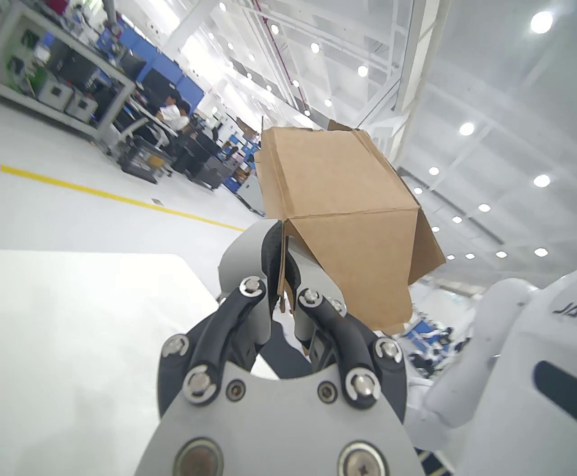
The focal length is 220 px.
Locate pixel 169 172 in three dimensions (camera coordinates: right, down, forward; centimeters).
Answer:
(-192.6, -116.4, 363.5)

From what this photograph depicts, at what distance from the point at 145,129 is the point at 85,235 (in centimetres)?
197.9

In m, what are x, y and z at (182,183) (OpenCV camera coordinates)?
(-1.765, -1.024, 3.789)

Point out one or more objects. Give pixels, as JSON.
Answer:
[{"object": "carton", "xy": [342, 212]}]

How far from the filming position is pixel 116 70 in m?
2.140

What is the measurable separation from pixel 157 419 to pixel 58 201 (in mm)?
1858

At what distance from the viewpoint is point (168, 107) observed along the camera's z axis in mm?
3137

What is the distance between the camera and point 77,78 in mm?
2349

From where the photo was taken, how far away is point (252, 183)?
21.101ft

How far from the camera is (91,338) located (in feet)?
1.275

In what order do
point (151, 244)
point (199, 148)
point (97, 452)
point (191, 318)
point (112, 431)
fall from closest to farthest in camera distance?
point (97, 452)
point (112, 431)
point (191, 318)
point (151, 244)
point (199, 148)

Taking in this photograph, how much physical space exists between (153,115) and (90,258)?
2.932m

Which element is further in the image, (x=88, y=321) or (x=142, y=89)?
(x=142, y=89)

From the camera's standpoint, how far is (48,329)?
0.345 meters

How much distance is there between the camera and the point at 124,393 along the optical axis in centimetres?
35.7

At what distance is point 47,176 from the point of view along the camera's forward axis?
60.17 inches

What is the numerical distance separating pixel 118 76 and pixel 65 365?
10.154 ft

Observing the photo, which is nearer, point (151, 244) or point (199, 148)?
point (151, 244)
